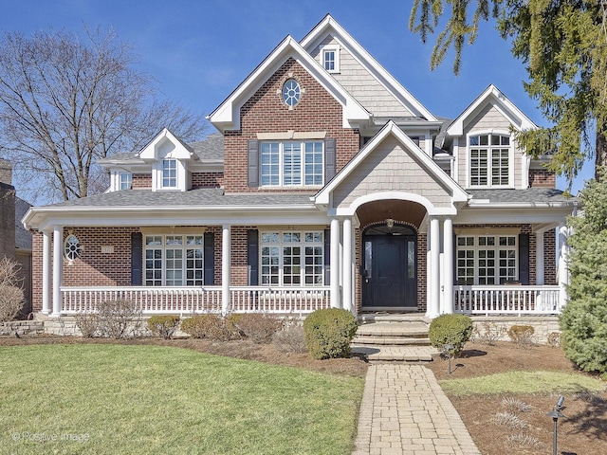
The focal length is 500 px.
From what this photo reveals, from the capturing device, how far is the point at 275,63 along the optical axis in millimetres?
14977

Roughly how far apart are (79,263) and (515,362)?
12.7 meters

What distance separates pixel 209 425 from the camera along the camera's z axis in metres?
6.14

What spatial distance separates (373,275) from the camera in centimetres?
1589

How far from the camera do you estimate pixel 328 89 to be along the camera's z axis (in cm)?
1509

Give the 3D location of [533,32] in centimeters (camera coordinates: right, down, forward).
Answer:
(535, -454, 1155)

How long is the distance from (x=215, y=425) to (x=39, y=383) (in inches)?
144

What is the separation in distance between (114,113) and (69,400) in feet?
77.6

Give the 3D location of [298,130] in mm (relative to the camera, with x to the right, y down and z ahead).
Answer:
(-160, -2978, 15195)

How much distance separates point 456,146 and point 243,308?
8.27 meters

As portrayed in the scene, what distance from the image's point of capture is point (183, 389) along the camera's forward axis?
25.2ft

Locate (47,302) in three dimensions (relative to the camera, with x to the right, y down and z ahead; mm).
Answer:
(-7374, 2175, 14312)

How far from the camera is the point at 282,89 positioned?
15227 mm

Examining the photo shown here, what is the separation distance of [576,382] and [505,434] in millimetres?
3669

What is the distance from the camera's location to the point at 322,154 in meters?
15.2

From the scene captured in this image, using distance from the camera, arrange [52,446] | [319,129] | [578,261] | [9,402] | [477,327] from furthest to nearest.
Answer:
[319,129] → [477,327] → [578,261] → [9,402] → [52,446]

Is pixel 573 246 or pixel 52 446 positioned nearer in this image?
pixel 52 446

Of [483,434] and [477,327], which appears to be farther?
[477,327]

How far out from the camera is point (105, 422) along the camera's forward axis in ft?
20.5

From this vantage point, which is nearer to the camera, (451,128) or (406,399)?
(406,399)

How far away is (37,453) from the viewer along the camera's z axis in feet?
17.5

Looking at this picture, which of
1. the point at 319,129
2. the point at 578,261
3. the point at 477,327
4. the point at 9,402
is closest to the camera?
the point at 9,402

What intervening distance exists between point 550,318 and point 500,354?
10.9 feet
